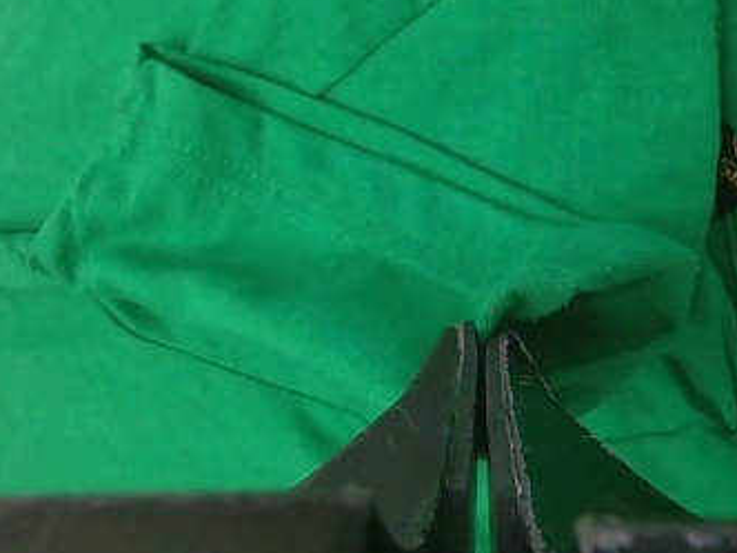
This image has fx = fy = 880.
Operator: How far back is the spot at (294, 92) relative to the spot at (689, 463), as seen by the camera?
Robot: 36mm.
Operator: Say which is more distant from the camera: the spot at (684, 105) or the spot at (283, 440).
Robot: The spot at (283, 440).
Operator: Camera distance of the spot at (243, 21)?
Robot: 224mm.
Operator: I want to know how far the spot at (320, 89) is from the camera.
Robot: 220mm.
